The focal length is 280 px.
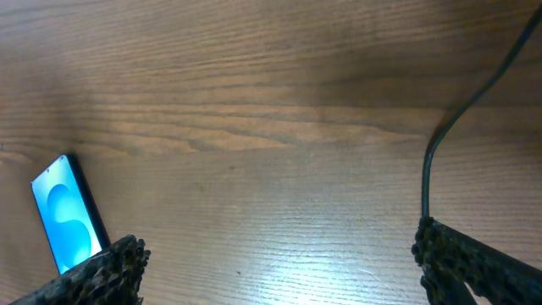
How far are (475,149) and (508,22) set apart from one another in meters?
0.094

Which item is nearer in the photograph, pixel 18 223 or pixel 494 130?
pixel 494 130

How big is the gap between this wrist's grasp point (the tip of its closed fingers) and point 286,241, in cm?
14.8

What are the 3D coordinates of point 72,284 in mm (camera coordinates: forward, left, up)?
(65, 47, -32)

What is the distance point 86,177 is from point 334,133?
0.283 meters

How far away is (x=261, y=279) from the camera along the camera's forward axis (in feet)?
0.787

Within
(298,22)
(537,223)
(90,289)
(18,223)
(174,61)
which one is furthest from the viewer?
(18,223)

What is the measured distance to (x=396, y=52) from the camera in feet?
0.719

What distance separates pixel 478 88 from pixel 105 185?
0.363 metres

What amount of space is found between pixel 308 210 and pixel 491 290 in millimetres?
172

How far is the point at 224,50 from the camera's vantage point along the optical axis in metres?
0.271

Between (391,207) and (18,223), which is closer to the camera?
(391,207)

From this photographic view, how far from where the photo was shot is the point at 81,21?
0.341m

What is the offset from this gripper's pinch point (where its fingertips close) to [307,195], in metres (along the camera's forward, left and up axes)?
(0.138, -0.034, -0.002)

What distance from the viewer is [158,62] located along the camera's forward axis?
296 mm

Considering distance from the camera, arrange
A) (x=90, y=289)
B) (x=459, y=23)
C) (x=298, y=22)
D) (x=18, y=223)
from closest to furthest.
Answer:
(x=90, y=289)
(x=459, y=23)
(x=298, y=22)
(x=18, y=223)

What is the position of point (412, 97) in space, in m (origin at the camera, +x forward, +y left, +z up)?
(0.213, -0.112, 0.042)

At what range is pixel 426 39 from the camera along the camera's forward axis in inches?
8.37

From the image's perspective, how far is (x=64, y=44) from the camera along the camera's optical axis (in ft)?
1.143

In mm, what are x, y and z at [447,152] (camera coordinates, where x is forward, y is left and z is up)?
(202, -133, -1)

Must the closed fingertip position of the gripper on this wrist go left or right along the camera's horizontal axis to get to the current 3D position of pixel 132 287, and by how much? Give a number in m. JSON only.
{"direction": "left", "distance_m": 0.043}

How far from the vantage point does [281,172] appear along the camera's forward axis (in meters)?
0.242

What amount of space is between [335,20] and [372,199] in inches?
6.08

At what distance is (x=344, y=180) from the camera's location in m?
0.224

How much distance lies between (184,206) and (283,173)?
10.7 cm

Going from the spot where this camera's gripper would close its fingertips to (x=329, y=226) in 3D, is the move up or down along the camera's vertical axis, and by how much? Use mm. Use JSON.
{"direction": "down", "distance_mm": 27}

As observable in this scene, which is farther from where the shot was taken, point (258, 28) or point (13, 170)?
point (13, 170)
